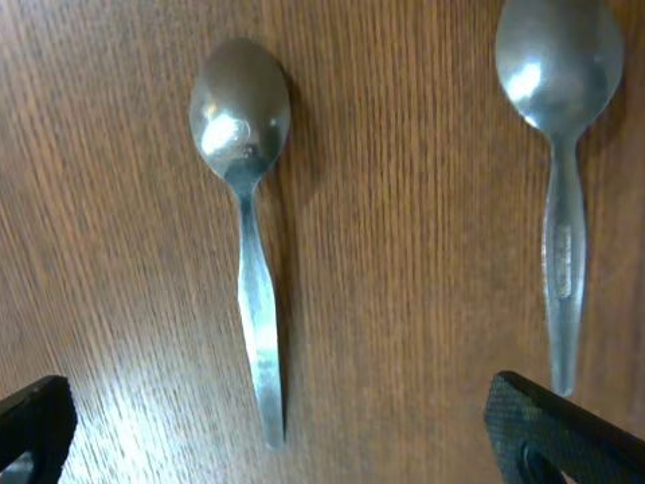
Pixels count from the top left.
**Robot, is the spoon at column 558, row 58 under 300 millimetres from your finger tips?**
yes

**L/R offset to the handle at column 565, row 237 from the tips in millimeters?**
84 millimetres right

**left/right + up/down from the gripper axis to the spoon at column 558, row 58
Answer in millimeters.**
69 millimetres right, 66 millimetres up

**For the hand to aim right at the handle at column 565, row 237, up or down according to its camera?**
up

